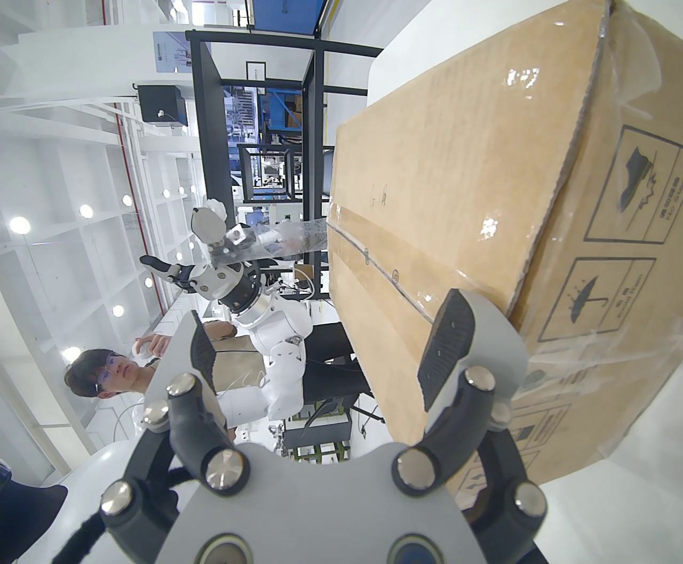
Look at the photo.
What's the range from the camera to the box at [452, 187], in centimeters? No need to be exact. 11 cm
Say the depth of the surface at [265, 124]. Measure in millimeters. 3360 mm
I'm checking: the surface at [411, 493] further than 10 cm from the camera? nope
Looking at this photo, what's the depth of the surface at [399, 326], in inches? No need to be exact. 7 in
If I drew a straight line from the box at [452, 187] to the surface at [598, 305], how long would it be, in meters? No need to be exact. 0.07 m
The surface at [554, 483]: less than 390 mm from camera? yep
